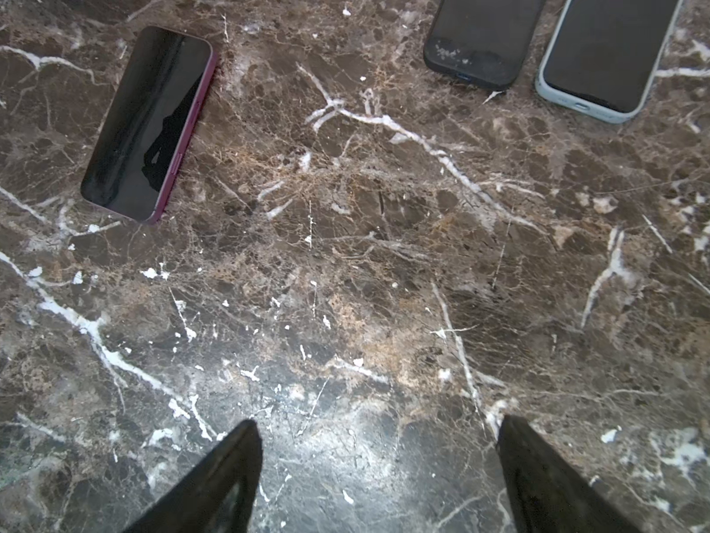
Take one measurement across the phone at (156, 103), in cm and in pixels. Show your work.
Physical size ≈ 14.5 cm
Endpoints: (116, 212), (182, 34)
Apparent size = √((182 − 116)² + (212 − 34)²) = 190 px
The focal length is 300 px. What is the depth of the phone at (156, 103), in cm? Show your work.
Depth = focal length × physical size / apparent size = 300 × 14.5 / 190 = 22.9 cm
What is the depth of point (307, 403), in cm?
21.5
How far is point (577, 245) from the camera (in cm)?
21.1
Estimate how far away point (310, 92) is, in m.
0.239
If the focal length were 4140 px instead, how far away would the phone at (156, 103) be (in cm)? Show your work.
Depth = focal length × physical size / apparent size = 4140 × 14.5 / 190 = 315.9 cm
